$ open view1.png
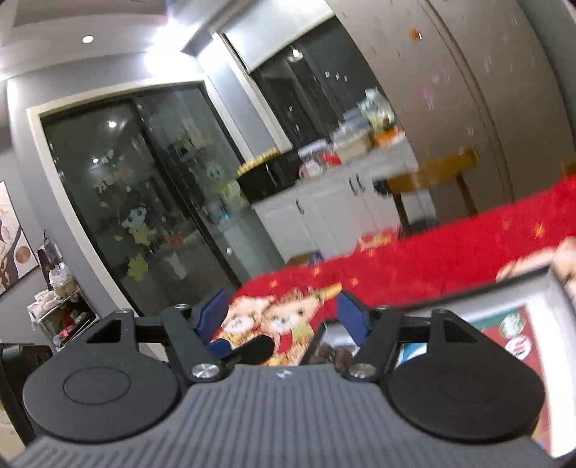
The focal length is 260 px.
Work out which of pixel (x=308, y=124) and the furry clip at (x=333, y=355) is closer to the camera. The furry clip at (x=333, y=355)
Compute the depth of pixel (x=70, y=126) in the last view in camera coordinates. 1.24 meters
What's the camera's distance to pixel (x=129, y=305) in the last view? 1.30 meters
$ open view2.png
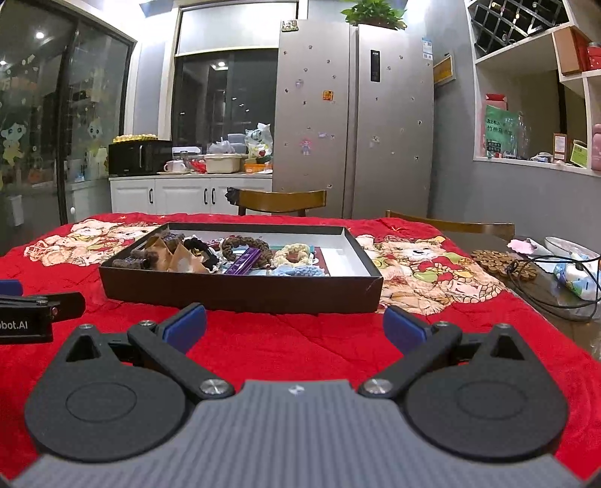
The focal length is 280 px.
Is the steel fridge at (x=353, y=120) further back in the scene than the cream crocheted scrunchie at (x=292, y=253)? Yes
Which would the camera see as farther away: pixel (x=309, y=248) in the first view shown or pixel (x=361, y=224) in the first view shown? Pixel (x=309, y=248) in the first view shown
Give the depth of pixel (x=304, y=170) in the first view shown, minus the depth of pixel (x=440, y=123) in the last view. 0.60 meters
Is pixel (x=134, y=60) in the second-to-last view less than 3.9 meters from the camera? Yes
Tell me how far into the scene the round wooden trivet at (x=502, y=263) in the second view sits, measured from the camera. 0.45 meters
